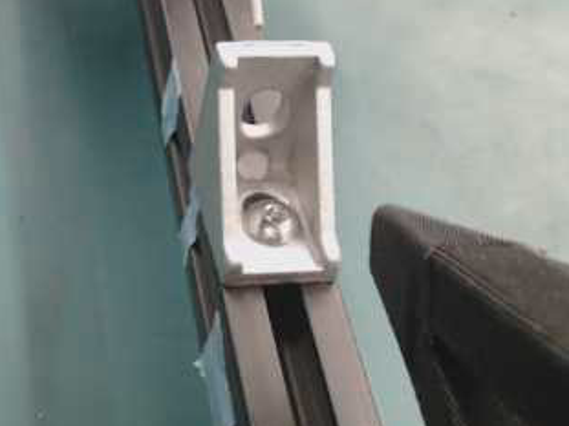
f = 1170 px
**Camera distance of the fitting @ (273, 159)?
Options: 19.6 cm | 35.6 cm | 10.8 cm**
19.6 cm

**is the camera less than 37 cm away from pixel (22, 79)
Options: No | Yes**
Yes

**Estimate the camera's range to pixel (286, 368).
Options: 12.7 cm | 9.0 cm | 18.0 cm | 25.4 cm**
18.0 cm

